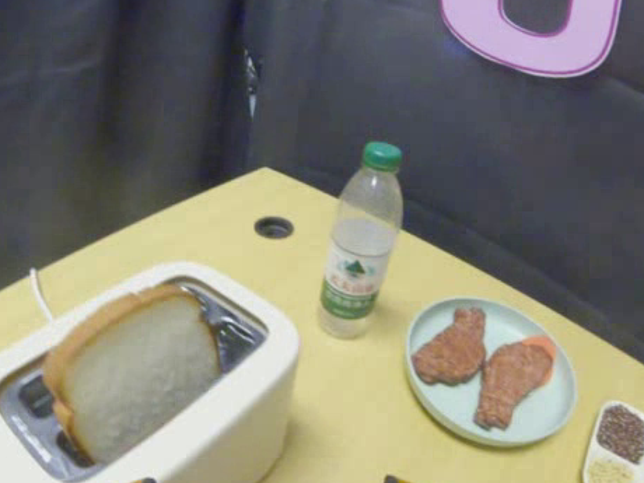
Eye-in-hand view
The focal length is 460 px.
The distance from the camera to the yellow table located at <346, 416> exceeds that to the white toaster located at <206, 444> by 202 millimetres.
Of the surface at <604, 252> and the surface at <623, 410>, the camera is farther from the surface at <604, 252>.
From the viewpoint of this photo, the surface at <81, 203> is 675 millimetres away.
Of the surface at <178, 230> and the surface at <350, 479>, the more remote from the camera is the surface at <178, 230>.
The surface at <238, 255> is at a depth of 566 millimetres.
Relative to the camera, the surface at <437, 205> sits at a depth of 711 millimetres.
